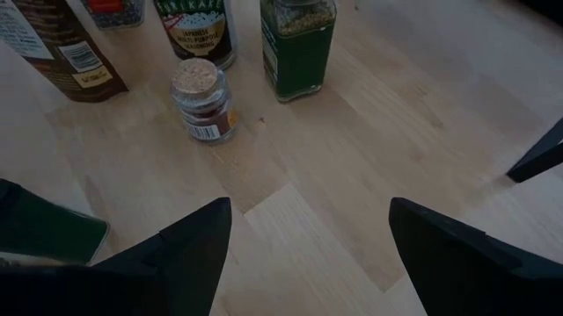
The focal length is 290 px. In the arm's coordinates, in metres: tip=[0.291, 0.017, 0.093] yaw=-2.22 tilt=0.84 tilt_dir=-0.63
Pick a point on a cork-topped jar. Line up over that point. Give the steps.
Cork-topped jar: pixel (204, 100)
Going straight down, the gripper lands at: (303, 253)
Offset right in the picture ≈ -0.066 m
Offset up in the picture ≈ 0.088 m
Picture right, in the arm's axes = (cos(yaw), sin(yaw)) = (cos(-2.22), sin(-2.22)) = (-0.605, -0.797)
Picture up, in the arm's axes = (-sin(yaw), cos(yaw)) = (0.797, -0.605)
Move = offset right × picture right + offset up × picture up = -0.066 × (-0.605, -0.797) + 0.088 × (0.797, -0.605) = (0.110, -0.001) m
Goal = tip + move = (0.291, 0.017) + (0.110, -0.001) = (0.401, 0.016) m
Length of the move = √(0.110² + (-0.001)²) = 0.110 m
Lined up before the move (within 0.02 m)? 0.110 ≥ 0.02, so no
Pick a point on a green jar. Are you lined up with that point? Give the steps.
Green jar: pixel (299, 44)
Going straight down, the gripper lands at: (303, 253)
Offset right in the picture ≈ -0.002 m
Offset up in the picture ≈ 0.128 m
Picture right, in the arm's axes = (cos(yaw), sin(yaw)) = (cos(-2.22), sin(-2.22)) = (-0.605, -0.797)
Picture up, in the arm's axes = (-sin(yaw), cos(yaw)) = (0.797, -0.605)
Move = offset right × picture right + offset up × picture up = -0.002 × (-0.605, -0.797) + 0.128 × (0.797, -0.605) = (0.103, -0.076) m
Goal = tip + move = (0.291, 0.017) + (0.103, -0.076) = (0.394, -0.059) m
Length of the move = √(0.103² + (-0.076)²) = 0.128 m
Lined up (within 0.02 m)? 0.128 ≥ 0.02, so no
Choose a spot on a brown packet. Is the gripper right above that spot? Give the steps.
Brown packet: pixel (65, 53)
Going straight down, the gripper lands at: (303, 253)
Offset right in the picture ≈ -0.171 m
Offset up in the picture ≈ 0.128 m
Picture right, in the arm's axes = (cos(yaw), sin(yaw)) = (cos(-2.22), sin(-2.22)) = (-0.605, -0.797)
Picture up, in the arm's axes = (-sin(yaw), cos(yaw)) = (0.797, -0.605)
Move = offset right × picture right + offset up × picture up = -0.171 × (-0.605, -0.797) + 0.128 × (0.797, -0.605) = (0.205, 0.059) m
Goal = tip + move = (0.291, 0.017) + (0.205, 0.059) = (0.496, 0.076) m
Length of the move = √(0.205² + 0.059²) = 0.213 m
Lined up (within 0.02 m)? 0.213 ≥ 0.02, so no
